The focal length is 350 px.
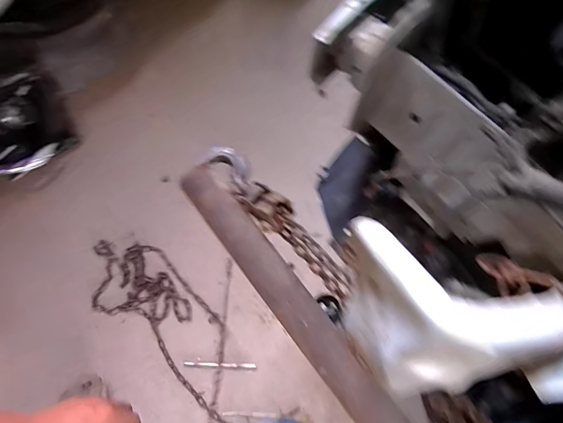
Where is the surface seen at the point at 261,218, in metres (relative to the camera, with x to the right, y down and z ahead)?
(-0.031, 0.011, 0.528)

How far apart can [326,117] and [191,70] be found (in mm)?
655

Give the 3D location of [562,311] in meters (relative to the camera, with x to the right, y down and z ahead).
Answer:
(0.170, 0.060, 0.210)

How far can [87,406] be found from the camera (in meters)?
0.39

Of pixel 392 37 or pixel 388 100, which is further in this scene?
pixel 388 100

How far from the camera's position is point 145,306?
950mm

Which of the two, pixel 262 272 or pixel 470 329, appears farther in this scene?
pixel 262 272

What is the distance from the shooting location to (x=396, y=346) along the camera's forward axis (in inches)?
8.65

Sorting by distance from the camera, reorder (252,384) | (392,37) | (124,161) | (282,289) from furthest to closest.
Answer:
(124,161) → (252,384) → (282,289) → (392,37)

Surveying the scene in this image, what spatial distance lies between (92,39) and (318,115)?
0.89m

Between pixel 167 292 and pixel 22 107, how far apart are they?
686 mm

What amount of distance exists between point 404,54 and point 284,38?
133.8 centimetres

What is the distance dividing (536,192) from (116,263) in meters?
0.99

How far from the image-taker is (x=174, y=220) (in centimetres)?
103.4

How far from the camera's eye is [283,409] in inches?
34.30

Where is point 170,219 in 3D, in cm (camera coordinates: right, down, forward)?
(-33.0, 2.4, 103.3)

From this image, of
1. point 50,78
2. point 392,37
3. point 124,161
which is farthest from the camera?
point 124,161

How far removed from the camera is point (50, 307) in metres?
0.97

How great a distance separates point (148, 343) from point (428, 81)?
0.88 meters

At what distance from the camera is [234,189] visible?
556 millimetres

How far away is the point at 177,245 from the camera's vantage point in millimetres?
1024

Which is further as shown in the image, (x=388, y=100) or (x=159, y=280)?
(x=159, y=280)

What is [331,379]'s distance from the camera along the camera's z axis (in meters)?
0.48
